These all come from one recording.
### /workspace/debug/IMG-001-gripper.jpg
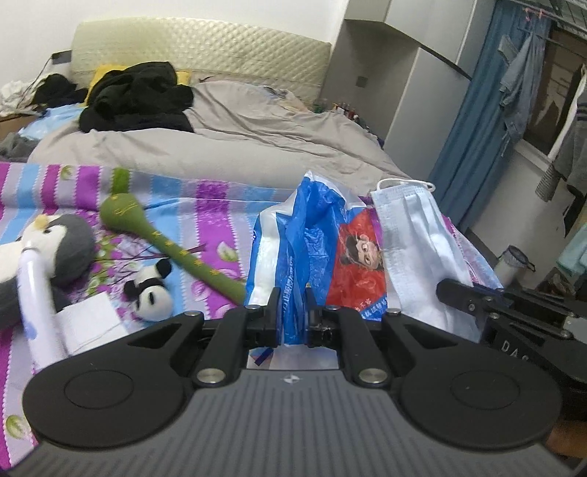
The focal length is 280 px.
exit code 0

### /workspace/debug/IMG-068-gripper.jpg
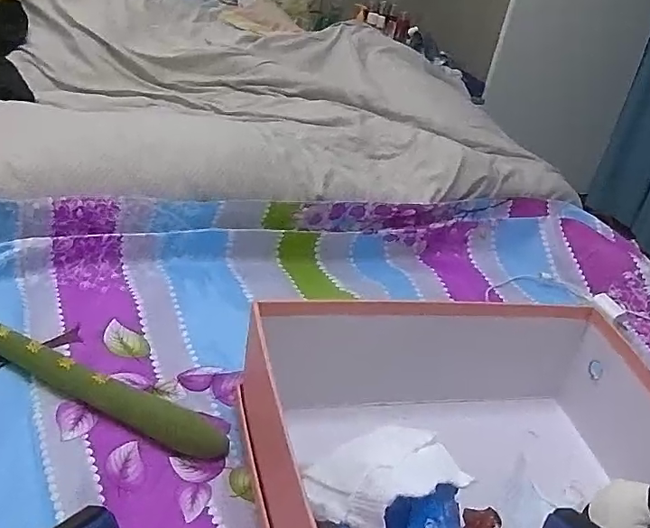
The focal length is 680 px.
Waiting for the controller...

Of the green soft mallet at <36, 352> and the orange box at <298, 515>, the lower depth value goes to the orange box.
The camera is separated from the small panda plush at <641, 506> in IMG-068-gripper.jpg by 45.4 centimetres.
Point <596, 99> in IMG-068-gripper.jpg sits 229.8 centimetres from the camera.
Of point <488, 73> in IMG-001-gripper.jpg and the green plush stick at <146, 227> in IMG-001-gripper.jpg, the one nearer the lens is the green plush stick at <146, 227> in IMG-001-gripper.jpg.
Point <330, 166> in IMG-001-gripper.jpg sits 88.7 centimetres from the camera.
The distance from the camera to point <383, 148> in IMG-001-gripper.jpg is 191.6 centimetres.
